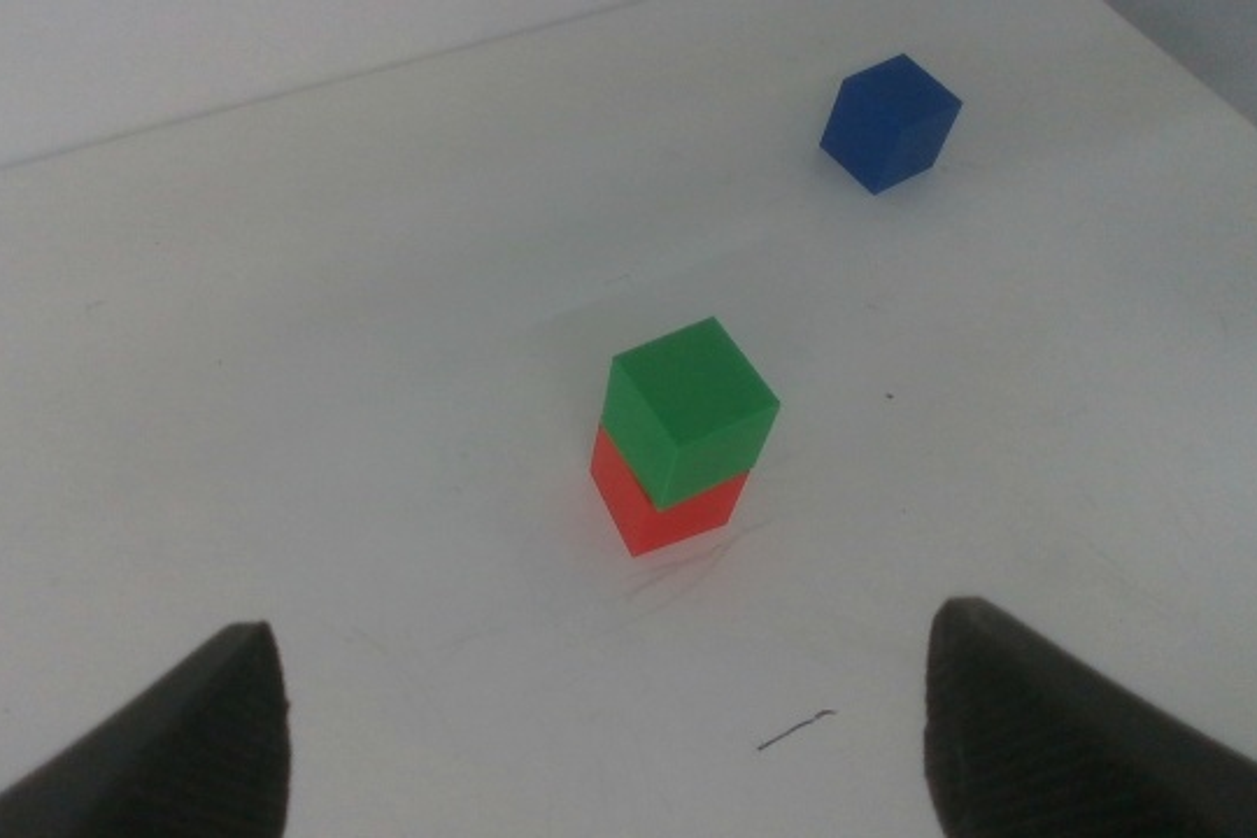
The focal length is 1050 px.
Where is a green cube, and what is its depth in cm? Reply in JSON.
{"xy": [692, 401], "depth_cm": 40.7}
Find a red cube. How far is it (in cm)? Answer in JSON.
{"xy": [671, 524], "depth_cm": 47.5}
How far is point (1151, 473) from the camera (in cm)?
53.3
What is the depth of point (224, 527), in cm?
48.8
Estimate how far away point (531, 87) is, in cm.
67.6
